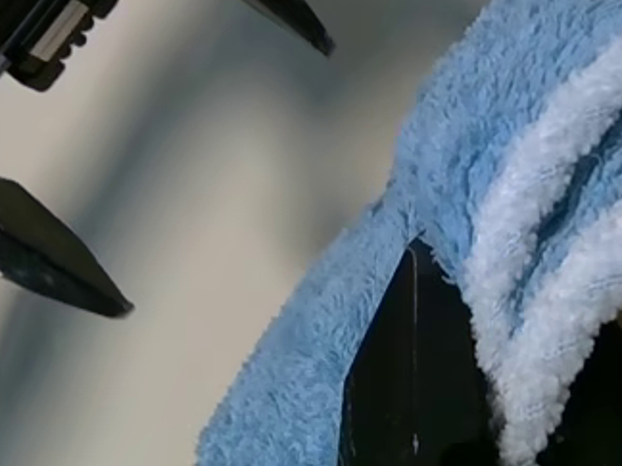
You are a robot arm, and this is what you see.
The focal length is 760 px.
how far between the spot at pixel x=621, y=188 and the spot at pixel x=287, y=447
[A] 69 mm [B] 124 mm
A

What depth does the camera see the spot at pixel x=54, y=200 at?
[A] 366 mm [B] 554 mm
A

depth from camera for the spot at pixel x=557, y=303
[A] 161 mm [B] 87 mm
B

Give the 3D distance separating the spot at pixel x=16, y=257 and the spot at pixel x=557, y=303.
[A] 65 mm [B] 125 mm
B

